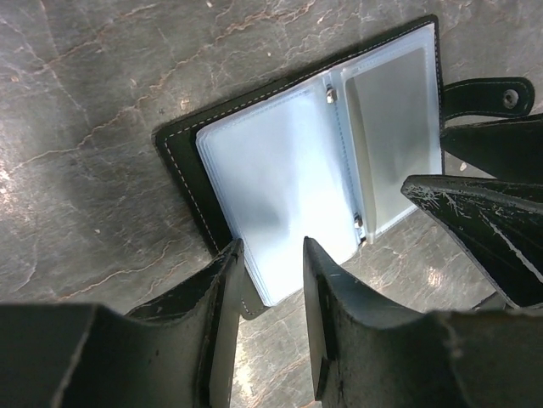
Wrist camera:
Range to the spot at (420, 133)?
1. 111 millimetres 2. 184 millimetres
2
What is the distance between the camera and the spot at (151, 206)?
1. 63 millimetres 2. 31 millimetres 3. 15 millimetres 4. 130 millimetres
4
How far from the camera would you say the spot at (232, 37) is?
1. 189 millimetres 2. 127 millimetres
2
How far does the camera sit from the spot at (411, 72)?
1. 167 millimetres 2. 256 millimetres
1
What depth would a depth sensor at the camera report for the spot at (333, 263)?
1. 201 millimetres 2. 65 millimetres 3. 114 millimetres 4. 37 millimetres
3
